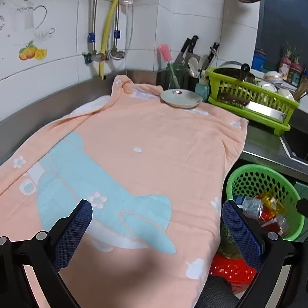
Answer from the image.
Q: Depth of the surface at (182, 41) from the viewer?
A: 751 mm
Q: 1500 mm: is the surface at (178, 73) farther than that from the camera? Yes or no?
A: no
Q: Give me the range from the camera to the peach towel near (143, 154).
A: 391 mm
